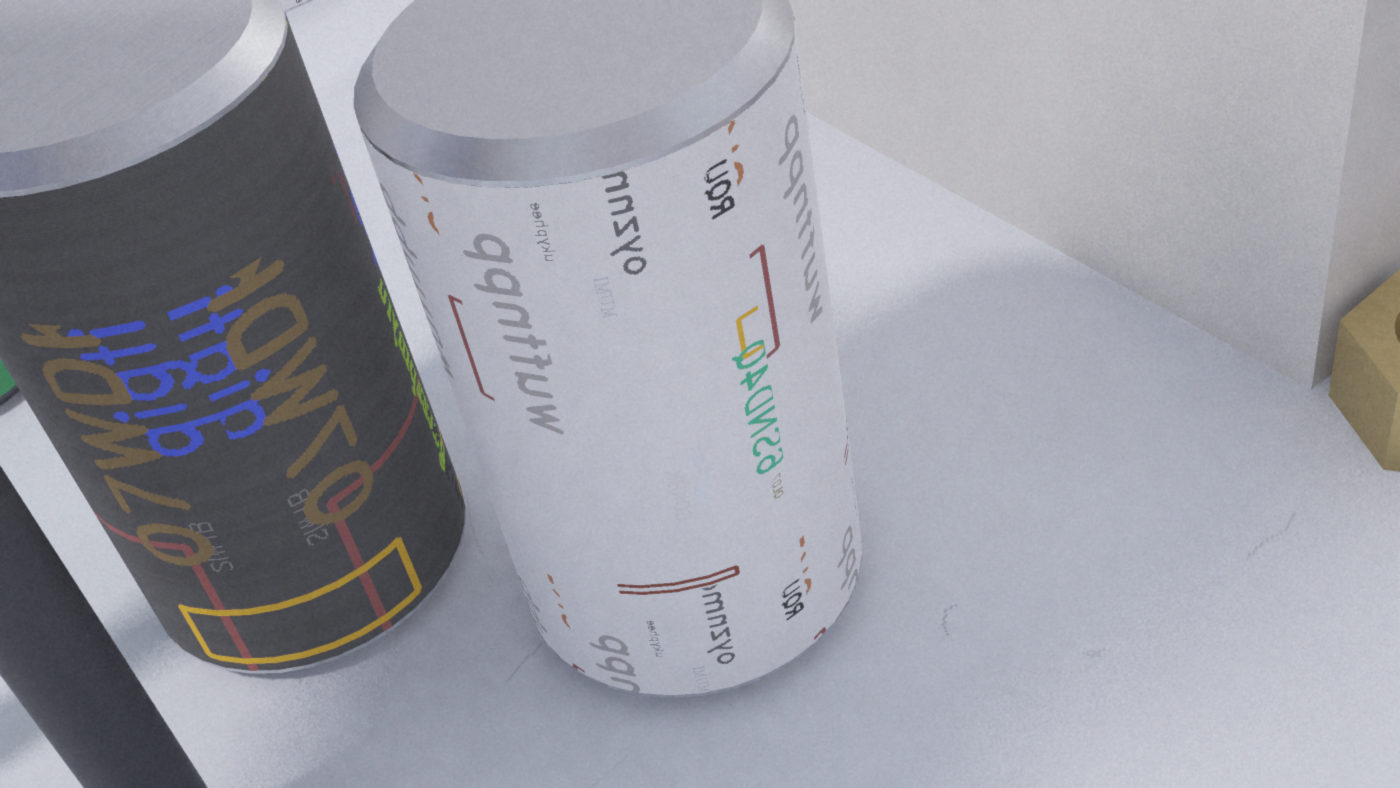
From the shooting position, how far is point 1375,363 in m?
0.296

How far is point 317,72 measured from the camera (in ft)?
1.592

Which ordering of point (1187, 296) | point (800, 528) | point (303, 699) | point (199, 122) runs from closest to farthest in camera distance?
point (199, 122) < point (800, 528) < point (303, 699) < point (1187, 296)

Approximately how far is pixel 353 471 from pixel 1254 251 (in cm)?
18.1

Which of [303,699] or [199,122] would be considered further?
[303,699]

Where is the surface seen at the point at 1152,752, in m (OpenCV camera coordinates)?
(0.076, 0.060, 0.265)

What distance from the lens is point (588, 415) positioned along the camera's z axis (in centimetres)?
23.7

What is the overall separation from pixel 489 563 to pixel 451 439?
1.59 inches

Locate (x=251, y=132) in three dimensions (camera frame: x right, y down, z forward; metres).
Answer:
(-0.069, -0.040, 0.241)

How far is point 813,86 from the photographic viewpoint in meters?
0.417

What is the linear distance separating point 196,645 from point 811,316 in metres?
0.141

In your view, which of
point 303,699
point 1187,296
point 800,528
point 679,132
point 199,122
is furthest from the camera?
point 1187,296

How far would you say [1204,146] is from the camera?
0.310 m

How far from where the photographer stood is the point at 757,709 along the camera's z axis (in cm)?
28.4

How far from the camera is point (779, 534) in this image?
265mm

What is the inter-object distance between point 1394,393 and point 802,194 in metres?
0.129

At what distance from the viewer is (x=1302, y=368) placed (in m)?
0.320

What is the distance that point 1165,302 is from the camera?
34.5cm

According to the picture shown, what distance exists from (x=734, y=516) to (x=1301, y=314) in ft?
0.434

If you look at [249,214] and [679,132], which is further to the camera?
[249,214]

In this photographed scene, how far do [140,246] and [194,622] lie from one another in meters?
0.089

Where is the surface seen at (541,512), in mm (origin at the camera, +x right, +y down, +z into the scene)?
(-26, 19, 259)
